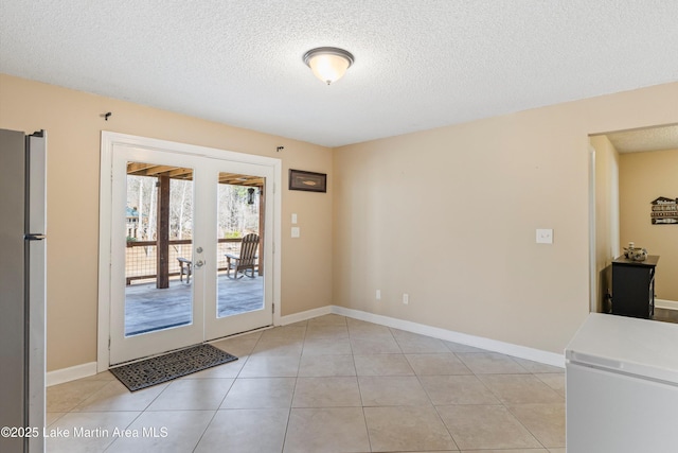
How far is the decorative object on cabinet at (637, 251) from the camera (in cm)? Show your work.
Endpoints: (623, 252), (647, 252)
Physical span ≈ 29.9 cm
Span in the image = 647 - 623 = 24 px
Focal length ≈ 350 px
Depth = focal length × physical span / span in the image = 350 × 29.9 / 24 = 436.0 cm
